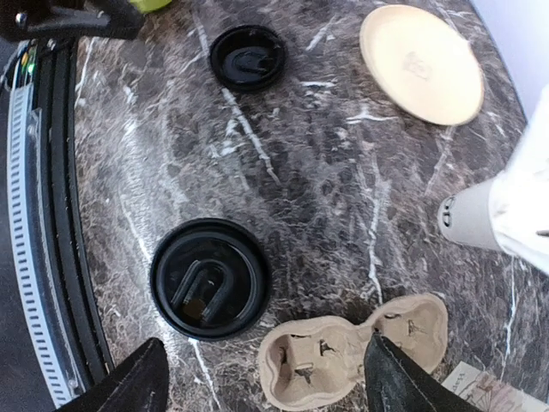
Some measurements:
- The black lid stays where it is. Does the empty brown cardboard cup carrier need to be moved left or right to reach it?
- Left.
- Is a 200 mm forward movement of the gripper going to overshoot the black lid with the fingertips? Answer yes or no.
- Yes.
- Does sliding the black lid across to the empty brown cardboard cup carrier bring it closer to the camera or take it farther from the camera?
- Farther.
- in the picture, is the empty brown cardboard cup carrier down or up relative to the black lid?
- Down.
